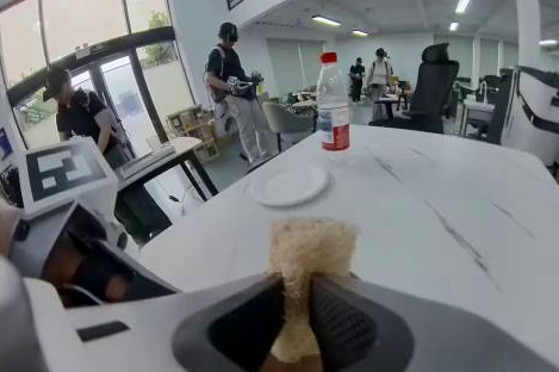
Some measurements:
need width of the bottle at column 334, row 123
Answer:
approx. 5.7 cm
